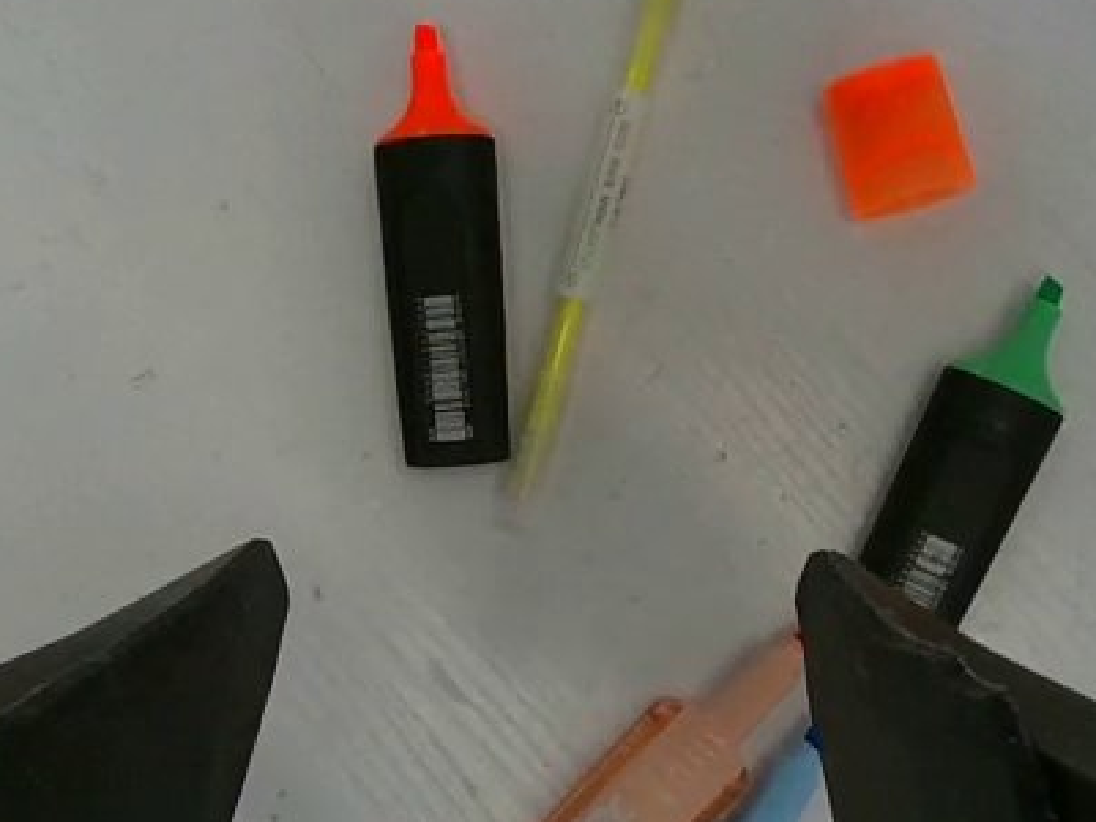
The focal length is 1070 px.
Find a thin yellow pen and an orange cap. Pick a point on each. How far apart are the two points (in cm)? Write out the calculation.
Thin yellow pen: at (608, 195), depth ≈ 24.4 cm
Orange cap: at (903, 137), depth ≈ 23.2 cm
Gap in the image plane ≈ 6.5 cm
Depth gap = 24.4 − 23.2 = 1.2 cm
Straight-line distance = √(gap in the image plane² + depth gap²) = √(6.5² + 1.2²) = 6.6 cm
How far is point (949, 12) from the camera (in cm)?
24.2
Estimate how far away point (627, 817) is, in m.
0.23
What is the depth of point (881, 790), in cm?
11.1
